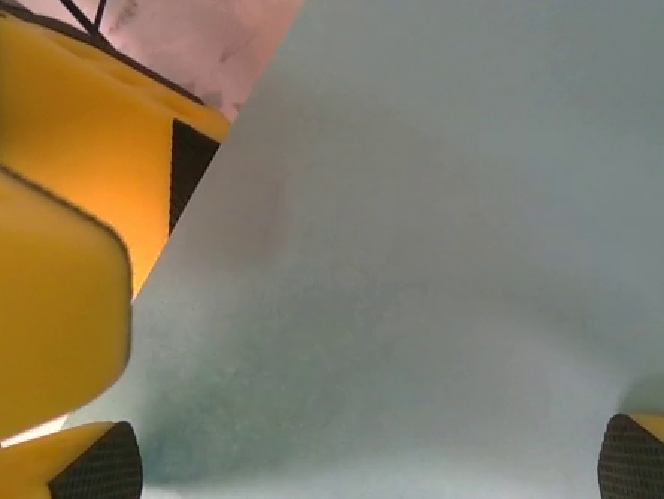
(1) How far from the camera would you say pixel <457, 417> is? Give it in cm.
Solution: Roughly 11.3 cm
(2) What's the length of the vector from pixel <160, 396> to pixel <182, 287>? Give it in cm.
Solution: Roughly 3.1 cm
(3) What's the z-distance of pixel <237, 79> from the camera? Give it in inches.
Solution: Roughly 5.8 in
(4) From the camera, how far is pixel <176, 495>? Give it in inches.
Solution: Roughly 5.9 in
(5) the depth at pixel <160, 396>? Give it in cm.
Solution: Roughly 14.6 cm
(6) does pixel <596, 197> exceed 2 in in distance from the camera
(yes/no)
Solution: Yes
